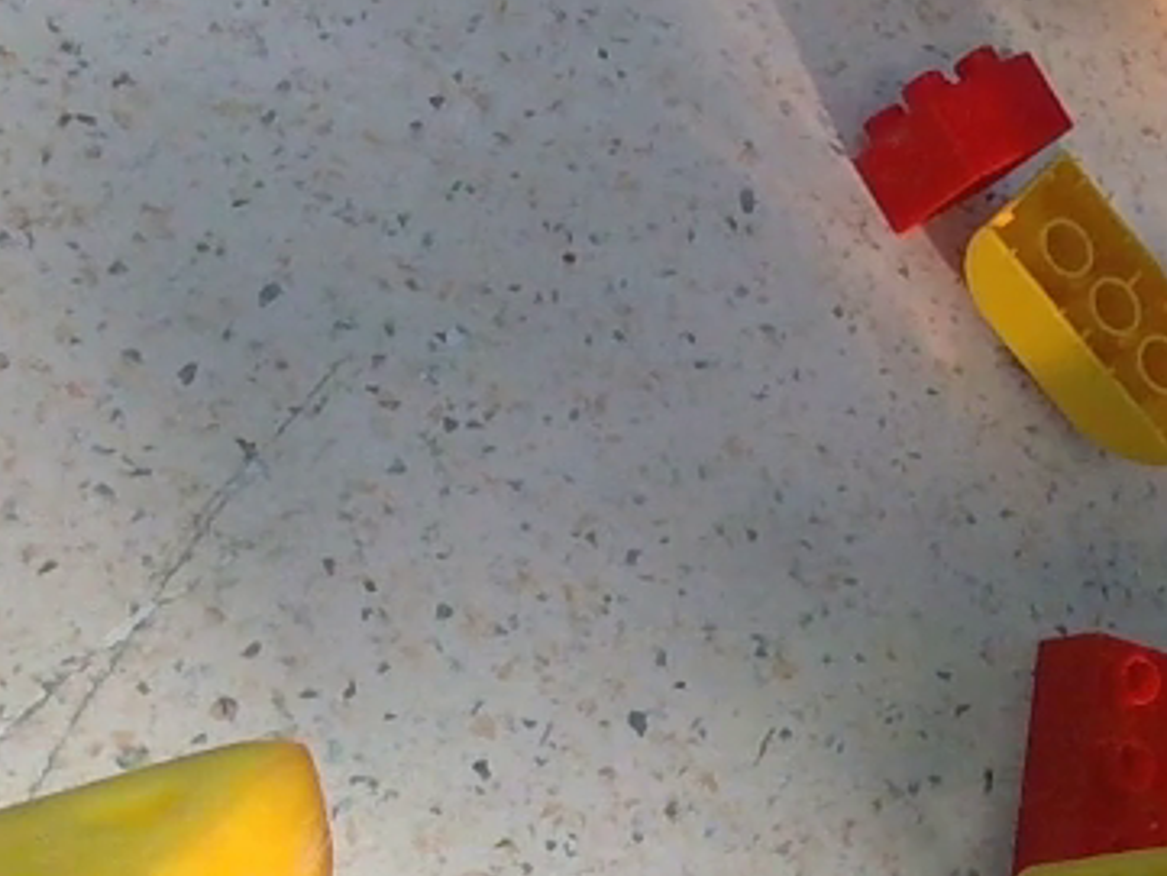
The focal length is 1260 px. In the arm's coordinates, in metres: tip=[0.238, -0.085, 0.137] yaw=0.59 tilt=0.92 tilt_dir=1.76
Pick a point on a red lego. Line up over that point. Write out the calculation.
Red lego: at (1129, 751)
Going straight down, the gripper lands at: (431, 807)
Gap right in the picture ≈ 0.125 m
Gap up in the picture ≈ 0.010 m
Picture right, in the arm's axes = (cos(yaw), sin(yaw)) = (cos(0.59), sin(0.59)) = (0.831, 0.556)
Picture up, in the arm's axes = (-sin(yaw), cos(yaw)) = (-0.556, 0.831)
Move = gap right × picture right + gap up × picture up = 0.125 × (0.831, 0.556) + 0.010 × (-0.556, 0.831) = (0.098, 0.078) m
Goal = tip + move = (0.238, -0.085) + (0.098, 0.078) = (0.336, -0.007) m
Length of the move = √(0.098² + 0.078²) = 0.125 m
Lined up to begin with (within 0.02 m)? 0.125 ≥ 0.02, so no
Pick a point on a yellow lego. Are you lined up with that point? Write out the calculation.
Yellow lego: at (1097, 308)
Going straight down, the gripper lands at: (431, 807)
Gap right in the picture ≈ 0.129 m
Gap up in the picture ≈ 0.103 m
Picture right, in the arm's axes = (cos(yaw), sin(yaw)) = (cos(0.59), sin(0.59)) = (0.831, 0.556)
Picture up, in the arm's axes = (-sin(yaw), cos(yaw)) = (-0.556, 0.831)
Move = gap right × picture right + gap up × picture up = 0.129 × (0.831, 0.556) + 0.103 × (-0.556, 0.831) = (0.050, 0.157) m
Goal = tip + move = (0.238, -0.085) + (0.050, 0.157) = (0.288, 0.072) m
Length of the move = √(0.050² + 0.157²) = 0.165 m
Lined up (within 0.02 m)? 0.165 ≥ 0.02, so no
